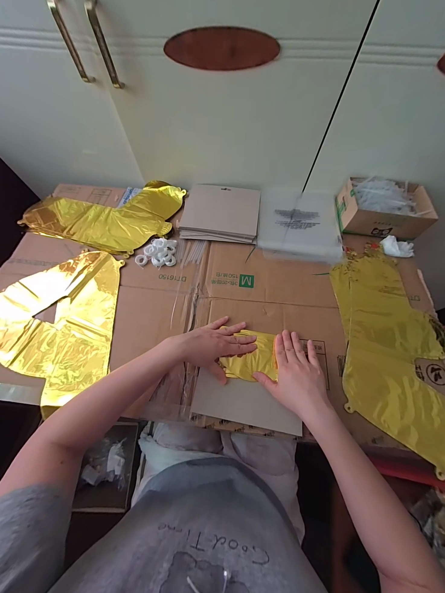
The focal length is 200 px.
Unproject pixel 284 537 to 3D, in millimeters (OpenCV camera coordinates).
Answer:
(79, 308, 261)

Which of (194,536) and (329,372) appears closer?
(194,536)

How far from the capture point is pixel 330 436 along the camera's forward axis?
30.1 cm

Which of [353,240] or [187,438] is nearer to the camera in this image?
[187,438]

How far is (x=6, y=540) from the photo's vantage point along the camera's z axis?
0.175 m

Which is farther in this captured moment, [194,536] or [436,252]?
[436,252]

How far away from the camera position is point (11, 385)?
1.265 ft

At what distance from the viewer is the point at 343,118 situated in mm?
668

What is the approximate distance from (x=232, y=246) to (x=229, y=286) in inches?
4.44

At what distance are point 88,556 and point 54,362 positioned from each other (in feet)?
0.989

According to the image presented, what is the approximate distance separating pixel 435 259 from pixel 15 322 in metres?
1.586

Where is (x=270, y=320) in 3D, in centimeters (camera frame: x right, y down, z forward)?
(10.3, 5.2, 43.5)

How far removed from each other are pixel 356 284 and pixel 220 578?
1.660 ft

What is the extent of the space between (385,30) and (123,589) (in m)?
1.260

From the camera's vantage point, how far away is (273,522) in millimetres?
286

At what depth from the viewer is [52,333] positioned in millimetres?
420

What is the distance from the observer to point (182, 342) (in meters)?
0.343

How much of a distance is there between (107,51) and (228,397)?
0.657 meters

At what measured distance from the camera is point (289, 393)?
1.109 ft

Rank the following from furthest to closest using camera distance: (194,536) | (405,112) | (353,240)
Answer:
1. (405,112)
2. (353,240)
3. (194,536)

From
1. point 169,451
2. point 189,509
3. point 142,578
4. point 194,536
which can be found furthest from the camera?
point 169,451

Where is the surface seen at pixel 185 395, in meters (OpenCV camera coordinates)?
(-0.069, 0.183, 0.379)

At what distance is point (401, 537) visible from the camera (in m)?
0.250
